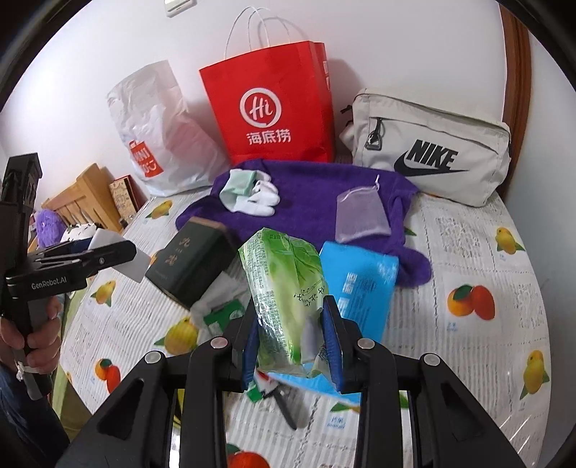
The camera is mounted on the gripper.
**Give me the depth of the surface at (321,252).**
24.2 cm.

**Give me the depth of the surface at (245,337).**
7.9 cm.

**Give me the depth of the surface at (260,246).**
11.5 cm.

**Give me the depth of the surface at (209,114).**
49.0 cm.

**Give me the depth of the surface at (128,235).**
43.7 cm.

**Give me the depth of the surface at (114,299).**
31.2 cm.

